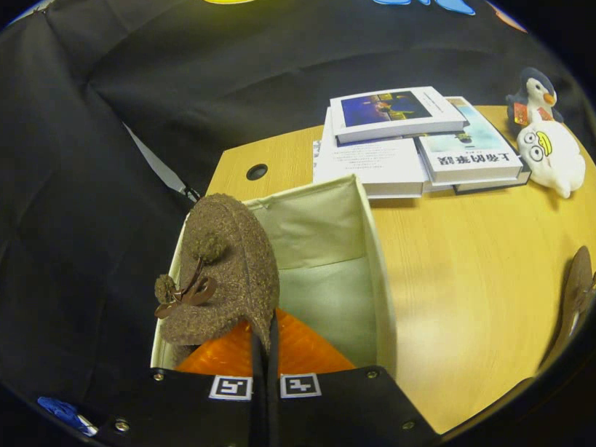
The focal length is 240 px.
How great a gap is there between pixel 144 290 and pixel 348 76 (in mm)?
975

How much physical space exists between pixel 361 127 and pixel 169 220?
75.9 centimetres

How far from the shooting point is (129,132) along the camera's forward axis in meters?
0.643

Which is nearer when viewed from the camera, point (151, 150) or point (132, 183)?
point (132, 183)

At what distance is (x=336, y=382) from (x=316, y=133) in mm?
602

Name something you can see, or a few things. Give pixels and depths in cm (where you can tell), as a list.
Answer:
- open storage box [379, 269]
- wooden table [477, 290]
- brown shoe [223, 269]: 13.3 cm

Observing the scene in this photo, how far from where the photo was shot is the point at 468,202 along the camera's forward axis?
12.44 inches

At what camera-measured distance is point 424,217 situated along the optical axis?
0.334 m

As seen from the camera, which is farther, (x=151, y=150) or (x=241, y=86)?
(x=151, y=150)

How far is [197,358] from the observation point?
0.268ft

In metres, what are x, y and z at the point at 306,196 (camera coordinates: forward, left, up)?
(0.226, -0.008, 0.029)

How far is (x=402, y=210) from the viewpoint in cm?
35.5

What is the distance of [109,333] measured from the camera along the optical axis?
1.588 ft

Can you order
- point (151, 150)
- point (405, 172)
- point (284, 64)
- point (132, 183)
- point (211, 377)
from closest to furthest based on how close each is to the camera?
1. point (211, 377)
2. point (405, 172)
3. point (284, 64)
4. point (132, 183)
5. point (151, 150)

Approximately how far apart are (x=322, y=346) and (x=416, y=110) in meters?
0.431

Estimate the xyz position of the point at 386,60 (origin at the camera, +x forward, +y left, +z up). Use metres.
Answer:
(0.437, -0.247, 0.465)

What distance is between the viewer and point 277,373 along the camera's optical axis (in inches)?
2.99

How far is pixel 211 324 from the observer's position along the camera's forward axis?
10.9 centimetres
